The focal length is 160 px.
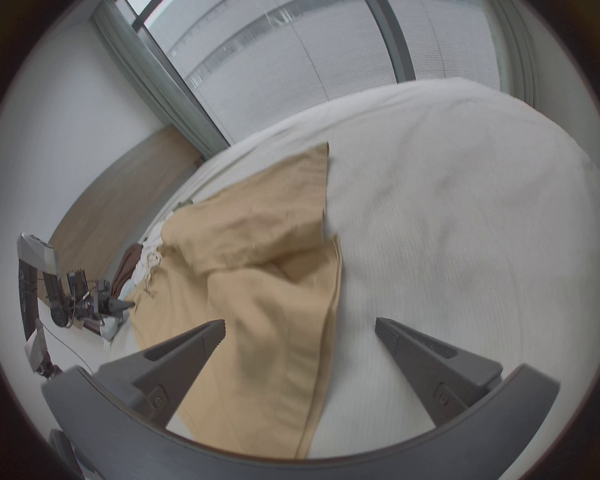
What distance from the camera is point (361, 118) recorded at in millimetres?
327

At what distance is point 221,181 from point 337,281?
20.83 inches

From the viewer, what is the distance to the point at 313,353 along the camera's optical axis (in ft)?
0.276

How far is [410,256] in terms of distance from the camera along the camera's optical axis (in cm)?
10.6

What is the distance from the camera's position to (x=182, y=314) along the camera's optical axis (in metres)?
0.193

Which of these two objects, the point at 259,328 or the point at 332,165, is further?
the point at 332,165

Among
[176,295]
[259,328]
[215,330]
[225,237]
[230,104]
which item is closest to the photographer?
[215,330]

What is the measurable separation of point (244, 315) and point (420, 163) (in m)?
0.244

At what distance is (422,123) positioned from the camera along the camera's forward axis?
0.683 feet

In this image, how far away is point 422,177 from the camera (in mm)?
143

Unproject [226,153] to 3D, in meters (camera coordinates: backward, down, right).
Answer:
(-0.938, -0.580, -0.483)

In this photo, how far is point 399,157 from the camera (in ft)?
0.588

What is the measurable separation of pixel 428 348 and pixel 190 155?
1580mm

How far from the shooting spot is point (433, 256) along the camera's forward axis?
0.318 feet

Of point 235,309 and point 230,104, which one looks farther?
point 230,104

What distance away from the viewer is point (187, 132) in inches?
38.47

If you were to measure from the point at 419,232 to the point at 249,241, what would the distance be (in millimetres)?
144

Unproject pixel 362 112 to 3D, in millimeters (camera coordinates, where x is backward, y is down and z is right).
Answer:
(-354, -349, 171)

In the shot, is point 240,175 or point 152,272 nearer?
point 152,272

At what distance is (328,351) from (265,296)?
56mm

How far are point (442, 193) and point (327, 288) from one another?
143mm

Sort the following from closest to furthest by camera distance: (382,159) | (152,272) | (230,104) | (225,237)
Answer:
1. (225,237)
2. (382,159)
3. (152,272)
4. (230,104)

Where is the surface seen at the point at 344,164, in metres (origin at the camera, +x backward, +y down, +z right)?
(-0.223, -0.114, 0.067)
